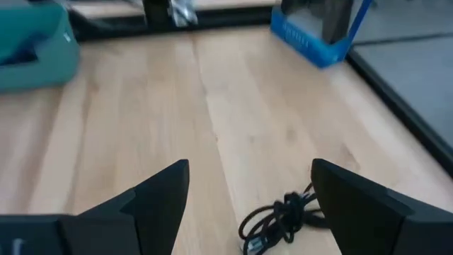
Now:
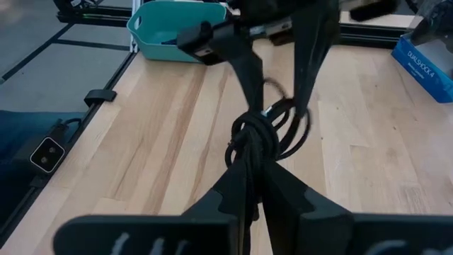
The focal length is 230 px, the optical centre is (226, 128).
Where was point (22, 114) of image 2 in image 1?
out of view
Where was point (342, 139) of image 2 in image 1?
[239, 133]
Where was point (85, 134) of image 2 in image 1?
out of view
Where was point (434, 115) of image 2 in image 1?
[318, 82]
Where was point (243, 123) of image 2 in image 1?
moved
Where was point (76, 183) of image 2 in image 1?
out of view
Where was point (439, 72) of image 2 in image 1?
[312, 40]
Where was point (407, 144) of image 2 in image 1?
[302, 118]
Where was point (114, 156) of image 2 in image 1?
out of view
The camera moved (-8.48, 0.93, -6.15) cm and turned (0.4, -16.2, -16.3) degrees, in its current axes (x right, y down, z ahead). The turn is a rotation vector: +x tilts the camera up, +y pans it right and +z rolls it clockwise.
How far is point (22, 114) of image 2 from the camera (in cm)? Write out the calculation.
Same point in image 1: out of view, so can't triangulate
Estimated depth ≈ 66.5 cm
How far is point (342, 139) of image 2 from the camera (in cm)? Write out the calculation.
Same point in image 1: (239, 133)
Lens distortion: small
With the camera's turn undone = (239, 133) rotated by (-0.4, 16.2, 16.3) degrees = (304, 148)
Parallax in x = 304 - 342 = -38 px
Pixels from centre = 304 - 226 = 78 px
Depth = (focal length * move right - pixels from centre * move ahead) / parallax = (230 * (-8.48) - 78 * (-6.15)) / (-38) = (-1950.4 - (-479.7)) / (-38) = -1470.7 / (-38) = 38.7 cm
